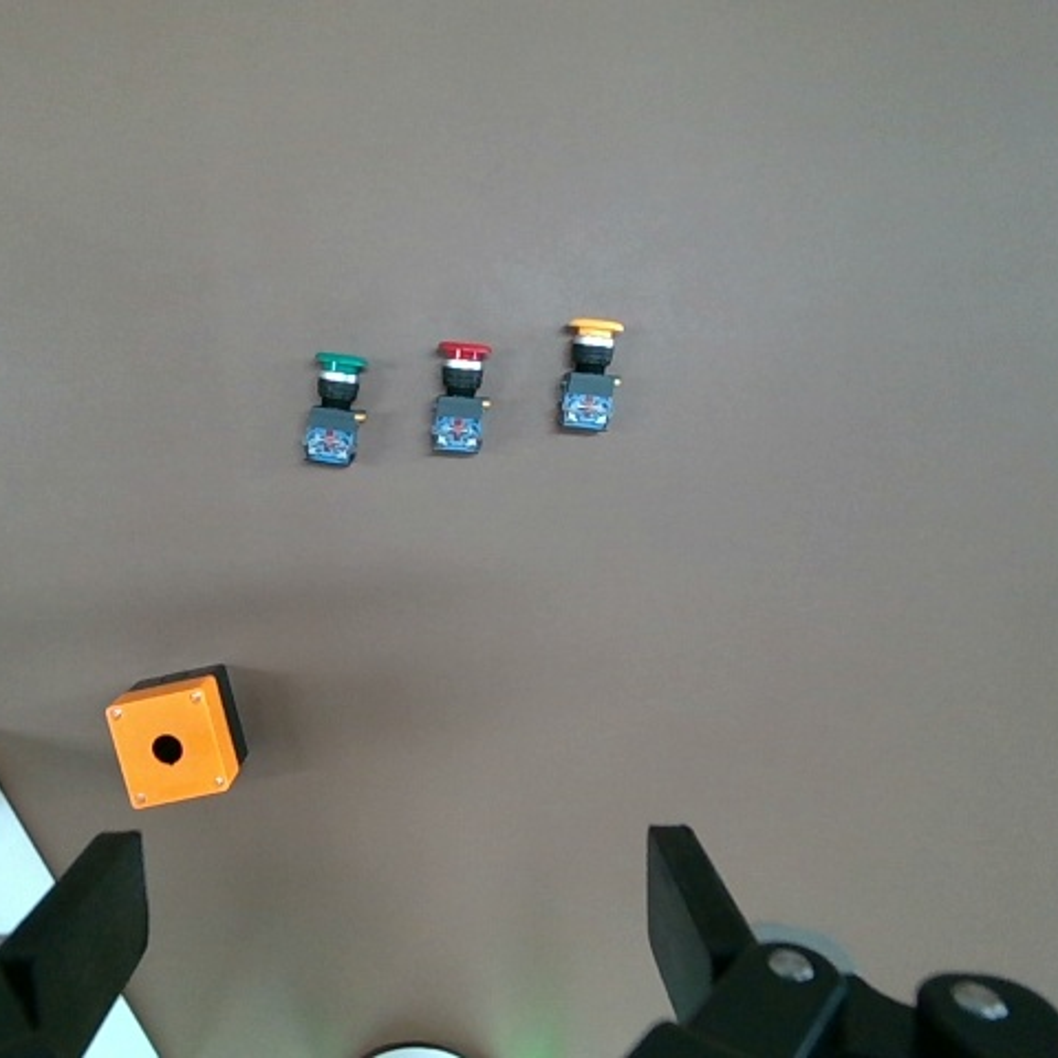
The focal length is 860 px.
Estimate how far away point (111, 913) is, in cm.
13.5
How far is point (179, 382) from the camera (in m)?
0.628
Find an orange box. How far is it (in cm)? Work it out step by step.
Location: (177, 739)
Edge pixels: (117, 755), (240, 720)
Size in pixels = sqrt((240 - 117)^2 + (755 - 720)^2) = 128 px
Real size: about 8.9 cm
Depth = focal length * real size / size in pixels = 860 * 8.9 / 128 = 59.8 cm
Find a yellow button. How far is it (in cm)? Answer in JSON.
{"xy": [589, 382], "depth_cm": 60.9}
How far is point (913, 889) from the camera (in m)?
0.687
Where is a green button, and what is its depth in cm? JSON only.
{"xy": [336, 415], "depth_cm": 60.9}
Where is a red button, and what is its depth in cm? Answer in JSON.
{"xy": [459, 402], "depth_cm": 60.7}
